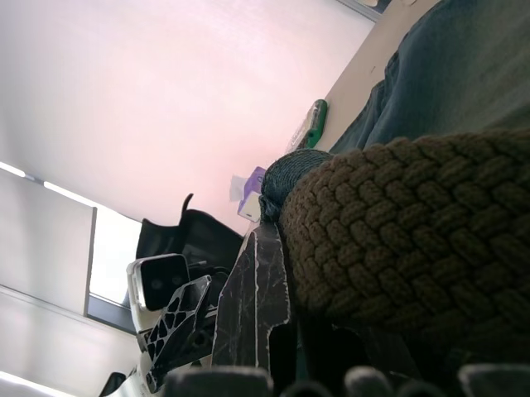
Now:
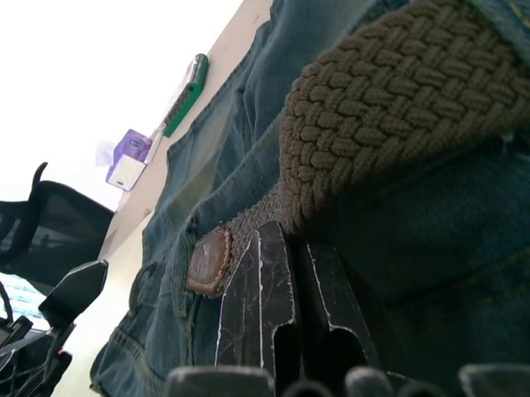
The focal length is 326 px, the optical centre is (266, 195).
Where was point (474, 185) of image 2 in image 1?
out of view
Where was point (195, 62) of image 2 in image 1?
[314, 107]
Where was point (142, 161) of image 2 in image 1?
hidden
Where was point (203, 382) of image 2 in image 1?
on the gripper
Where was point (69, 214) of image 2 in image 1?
[207, 237]
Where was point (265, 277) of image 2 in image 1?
on the gripper
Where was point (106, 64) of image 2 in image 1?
[238, 109]
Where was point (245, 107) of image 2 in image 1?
hidden
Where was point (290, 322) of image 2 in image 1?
on the gripper
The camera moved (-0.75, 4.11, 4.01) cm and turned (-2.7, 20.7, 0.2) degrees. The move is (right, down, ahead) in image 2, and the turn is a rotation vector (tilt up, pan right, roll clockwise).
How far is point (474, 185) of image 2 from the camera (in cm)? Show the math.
Match in image 1: out of view, so can't triangulate
Depth ≈ 8.0 cm
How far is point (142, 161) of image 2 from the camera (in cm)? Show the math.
Match in image 1: hidden, so can't triangulate
Depth ≈ 74.5 cm
